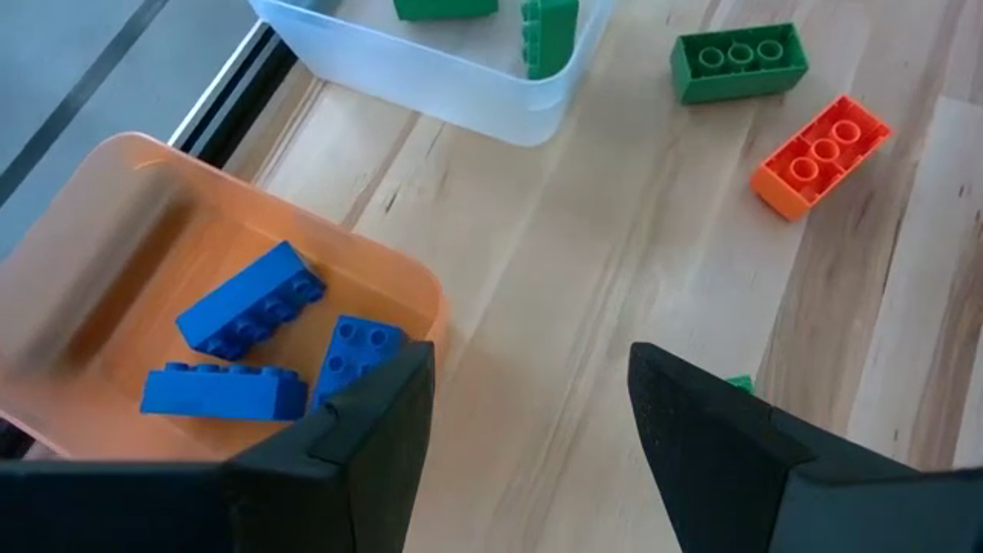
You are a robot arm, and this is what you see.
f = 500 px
If the right half of the photo were blacked out, could you still see the part of the orange bin near (151,228)?

yes

If you faced the camera, which of your ears, left or right, would be farther from the green brick near (742,62)?

right

A sideways reach starts at the blue brick near (366,340) and ends at the green brick near (742,62). Which image direction is that, left or right?

right

When handing tools across in bottom-to-top image order, which of the blue brick near (366,340) or the green brick near (742,62) passes over last?

the green brick

